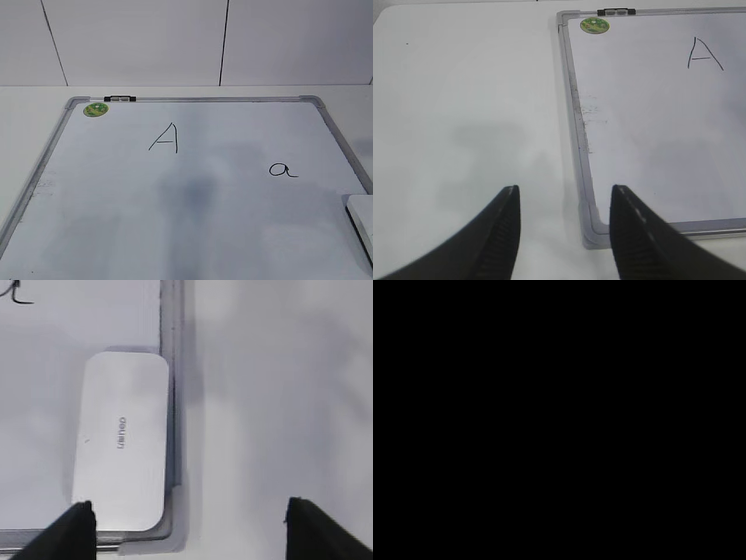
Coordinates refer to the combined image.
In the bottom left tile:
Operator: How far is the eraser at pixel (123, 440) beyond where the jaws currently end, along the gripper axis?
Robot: around 16.7 centimetres
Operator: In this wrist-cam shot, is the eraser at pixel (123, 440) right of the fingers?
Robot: no
